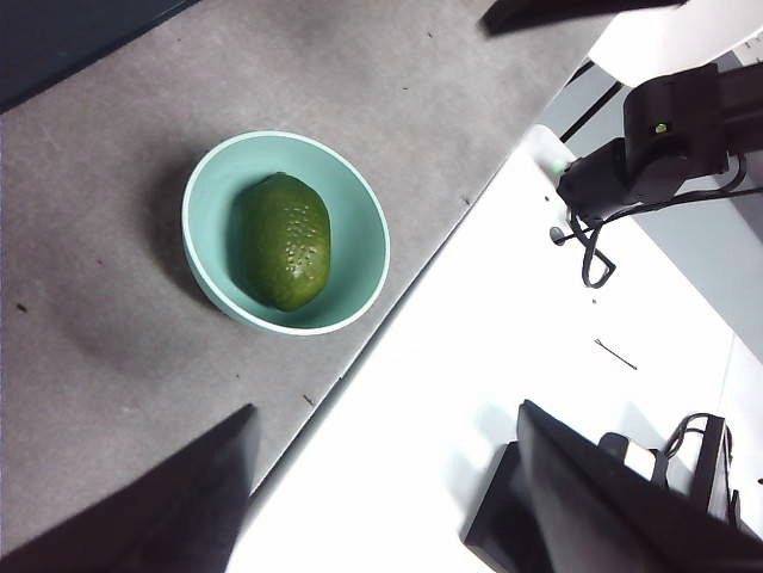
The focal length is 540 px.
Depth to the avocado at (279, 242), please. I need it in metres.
0.297 metres, roughly.
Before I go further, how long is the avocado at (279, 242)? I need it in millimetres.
I'd put the avocado at (279, 242) at 84 millimetres.
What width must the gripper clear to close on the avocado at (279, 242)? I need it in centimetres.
Something like 4.8 centimetres.
